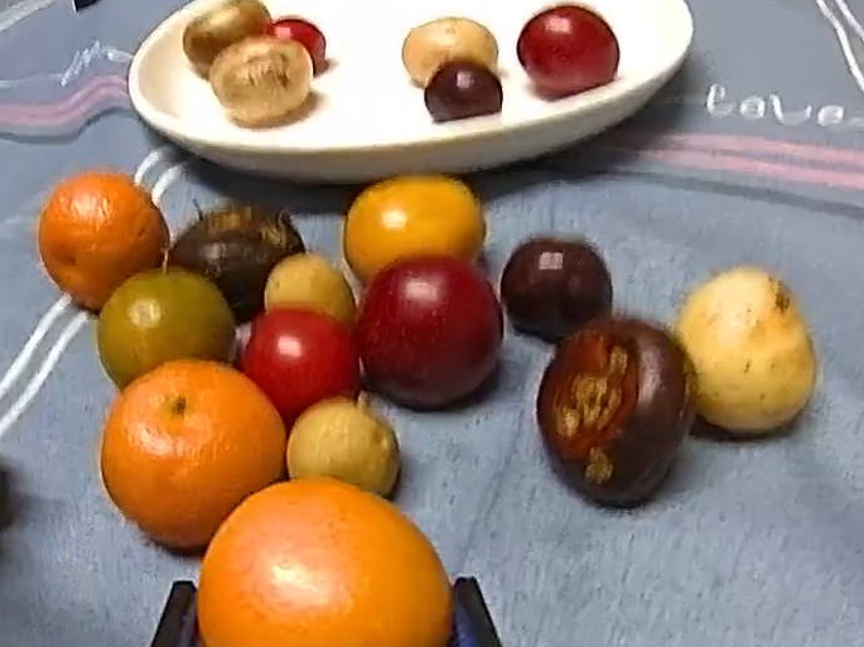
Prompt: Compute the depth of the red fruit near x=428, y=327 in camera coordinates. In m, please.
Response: 0.185 m.

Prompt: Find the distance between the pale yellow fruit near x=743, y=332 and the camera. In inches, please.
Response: 6.3 in.

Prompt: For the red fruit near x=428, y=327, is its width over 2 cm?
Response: Yes.

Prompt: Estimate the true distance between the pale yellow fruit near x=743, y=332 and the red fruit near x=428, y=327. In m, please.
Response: 0.076 m.

